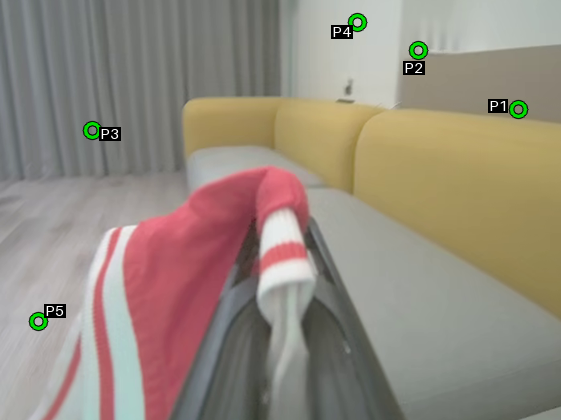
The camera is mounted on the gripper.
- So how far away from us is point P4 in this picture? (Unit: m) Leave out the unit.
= 2.14
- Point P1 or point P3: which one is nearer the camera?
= point P1
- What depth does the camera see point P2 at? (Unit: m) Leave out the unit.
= 1.80
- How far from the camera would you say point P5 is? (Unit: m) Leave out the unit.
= 1.35
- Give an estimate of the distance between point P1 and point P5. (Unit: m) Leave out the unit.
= 1.75
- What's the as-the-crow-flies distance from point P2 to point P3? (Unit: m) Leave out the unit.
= 2.73
